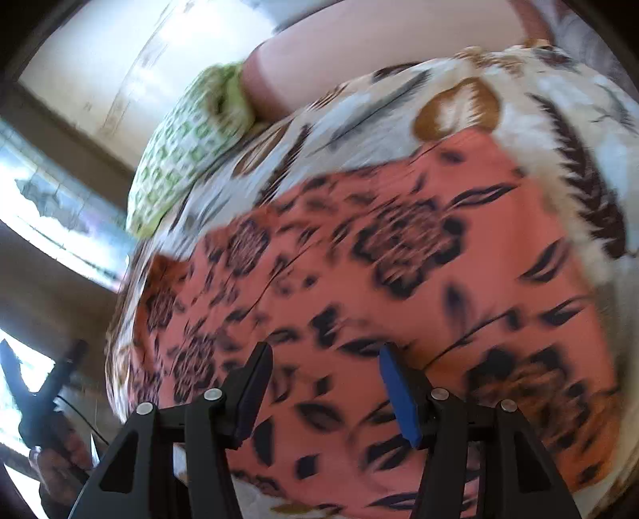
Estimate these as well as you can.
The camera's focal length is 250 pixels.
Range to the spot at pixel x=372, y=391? ~12.0 centimeters
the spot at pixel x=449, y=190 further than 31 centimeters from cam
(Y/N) N
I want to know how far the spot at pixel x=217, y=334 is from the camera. ~20.6 centimeters
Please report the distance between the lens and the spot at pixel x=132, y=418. ~5.4 centimeters
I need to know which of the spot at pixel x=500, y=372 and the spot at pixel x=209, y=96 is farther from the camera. the spot at pixel x=209, y=96
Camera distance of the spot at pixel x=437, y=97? ~22.9 centimeters
